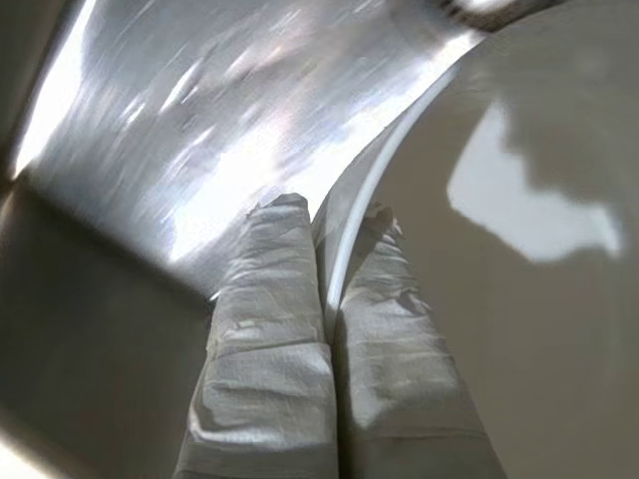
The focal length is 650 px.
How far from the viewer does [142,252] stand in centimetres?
45.2

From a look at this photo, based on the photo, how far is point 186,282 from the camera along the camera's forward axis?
0.446m

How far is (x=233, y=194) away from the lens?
1.441ft

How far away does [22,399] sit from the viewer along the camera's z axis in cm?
24.8

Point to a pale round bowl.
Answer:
[615,297]

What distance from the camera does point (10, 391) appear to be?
24.9 cm

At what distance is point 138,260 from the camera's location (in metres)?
0.450

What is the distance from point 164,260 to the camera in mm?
449

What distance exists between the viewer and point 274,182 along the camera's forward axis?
43.4cm

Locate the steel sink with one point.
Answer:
(174, 67)
